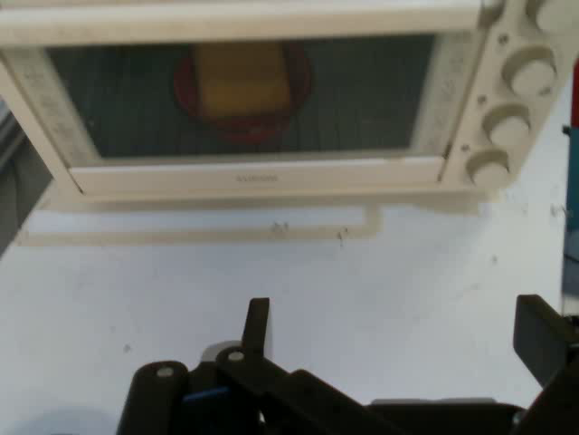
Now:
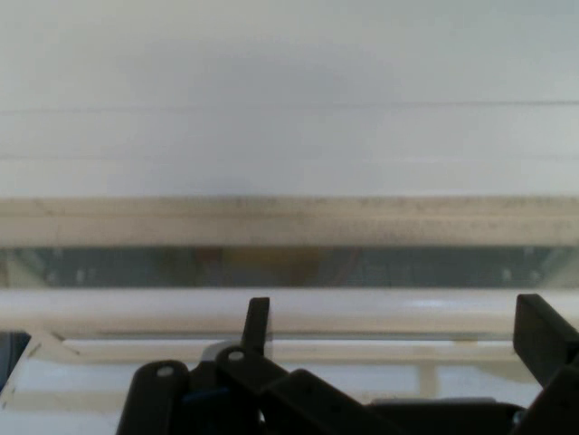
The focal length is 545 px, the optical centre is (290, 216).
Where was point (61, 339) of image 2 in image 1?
[68, 166]
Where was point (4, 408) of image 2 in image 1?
[19, 245]
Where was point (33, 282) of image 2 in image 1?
[48, 73]
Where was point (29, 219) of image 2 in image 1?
out of view
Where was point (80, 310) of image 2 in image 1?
[83, 19]
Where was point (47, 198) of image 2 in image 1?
out of view
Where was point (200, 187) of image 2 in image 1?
out of view
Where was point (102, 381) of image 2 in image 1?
[102, 223]
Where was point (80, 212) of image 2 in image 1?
out of view
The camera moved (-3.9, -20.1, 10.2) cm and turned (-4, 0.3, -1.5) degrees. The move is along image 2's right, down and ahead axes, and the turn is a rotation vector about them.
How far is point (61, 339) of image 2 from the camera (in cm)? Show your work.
Match in image 1: (68, 166)
Lens distortion: small
With the camera's turn undone = (68, 166) rotated by (4, -0.3, 1.5) degrees = (64, 121)
Disparity in y = 121 - 339 = -218 px
Pixels from centre = 121 - 216 = -95 px
Depth = (focal length * move down - pixels from centre * move ahead) / disparity = (545 * (-20.1) - (-95) * 10.2) / (-218) = (-10954.5 - (-969)) / (-218) = -9985.5 / (-218) = 45.8 cm
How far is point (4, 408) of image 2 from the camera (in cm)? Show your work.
Match in image 1: (19, 245)
Lens distortion: small
With the camera's turn undone = (19, 245) rotated by (4, -0.3, 1.5) degrees = (15, 200)
Disparity in y = 200 - 408 = -208 px
Pixels from centre = 200 - 216 = -16 px
Depth = (focal length * move down - pixels from centre * move ahead) / disparity = (545 * (-20.1) - (-16) * 10.2) / (-208) = (-10954.5 - (-163.2)) / (-208) = -10791.3 / (-208) = 51.9 cm
